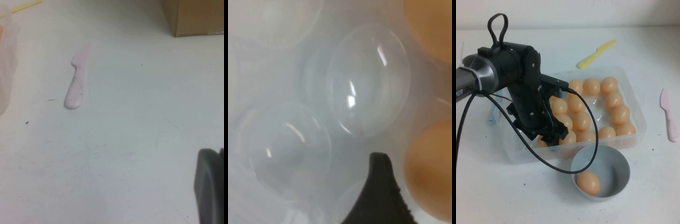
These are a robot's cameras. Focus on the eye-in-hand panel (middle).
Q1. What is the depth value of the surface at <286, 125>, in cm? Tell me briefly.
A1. From where the picture was taken, the surface at <286, 125> is about 14.1 centimetres away.

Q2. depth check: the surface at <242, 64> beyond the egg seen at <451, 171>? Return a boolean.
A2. true

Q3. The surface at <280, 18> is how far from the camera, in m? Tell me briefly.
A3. Looking through the camera, the surface at <280, 18> is about 0.122 metres away.

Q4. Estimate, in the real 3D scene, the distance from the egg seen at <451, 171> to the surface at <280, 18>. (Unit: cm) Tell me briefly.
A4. Going straight from the egg seen at <451, 171> to the surface at <280, 18> covers 9.3 centimetres.

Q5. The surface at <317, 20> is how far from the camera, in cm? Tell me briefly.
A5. The surface at <317, 20> sits 12.3 centimetres from the camera.

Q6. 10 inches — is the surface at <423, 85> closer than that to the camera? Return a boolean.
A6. true

